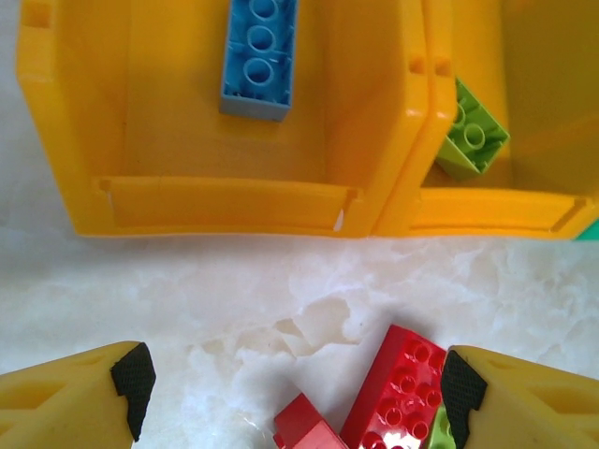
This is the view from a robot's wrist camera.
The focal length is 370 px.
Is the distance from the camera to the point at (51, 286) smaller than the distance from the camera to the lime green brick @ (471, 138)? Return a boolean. True
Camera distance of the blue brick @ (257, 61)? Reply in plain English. Relative to the camera, the blue brick @ (257, 61) sits at a depth of 16.7 cm.
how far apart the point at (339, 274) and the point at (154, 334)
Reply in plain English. The distance from the point at (339, 274) to the point at (154, 334) is 9.5 cm.
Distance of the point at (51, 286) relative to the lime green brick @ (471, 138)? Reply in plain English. Straight-line distance, the lime green brick @ (471, 138) to the point at (51, 286): 22.0 cm.
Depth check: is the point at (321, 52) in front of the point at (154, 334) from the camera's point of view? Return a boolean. False
